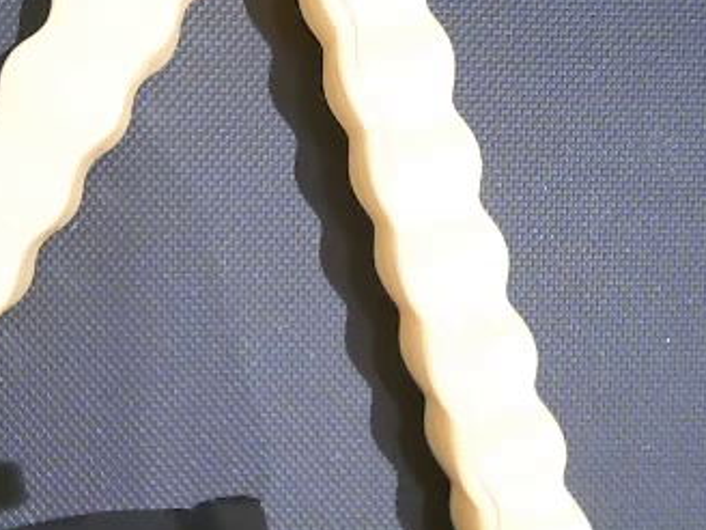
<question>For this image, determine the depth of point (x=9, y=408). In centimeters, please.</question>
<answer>approx. 12.0 centimeters</answer>
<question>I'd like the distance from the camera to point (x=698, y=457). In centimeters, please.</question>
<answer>approx. 13.1 centimeters</answer>
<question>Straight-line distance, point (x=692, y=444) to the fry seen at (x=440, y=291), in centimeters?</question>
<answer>approx. 4.0 centimeters</answer>
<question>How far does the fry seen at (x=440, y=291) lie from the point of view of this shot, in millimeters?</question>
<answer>approx. 113 millimeters</answer>
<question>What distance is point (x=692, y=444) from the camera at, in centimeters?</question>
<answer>approx. 13.1 centimeters</answer>
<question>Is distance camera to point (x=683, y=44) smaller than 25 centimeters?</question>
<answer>yes</answer>
